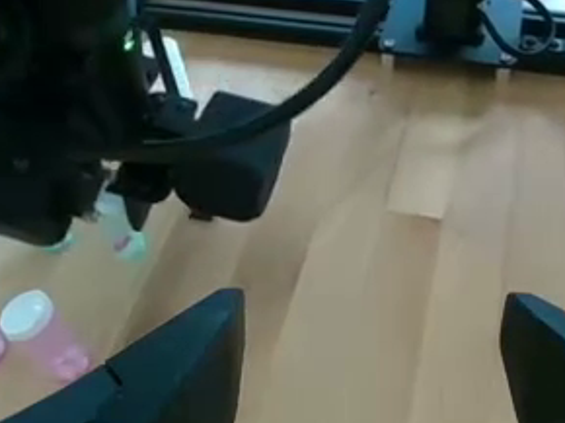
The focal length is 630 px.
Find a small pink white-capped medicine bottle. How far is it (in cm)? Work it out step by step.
Position in the image: (37, 334)
Edge pixels: (24, 352), (65, 324)
Span in pixels = √((65 - 24)² + (352 - 324)²) = 50 px
True span ≈ 2.5 cm
Depth = focal length · true span / span in pixels = 630 · 2.5 / 50 = 31.5 cm
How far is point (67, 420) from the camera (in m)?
0.063
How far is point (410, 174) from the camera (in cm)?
51.6
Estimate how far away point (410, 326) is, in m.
0.428
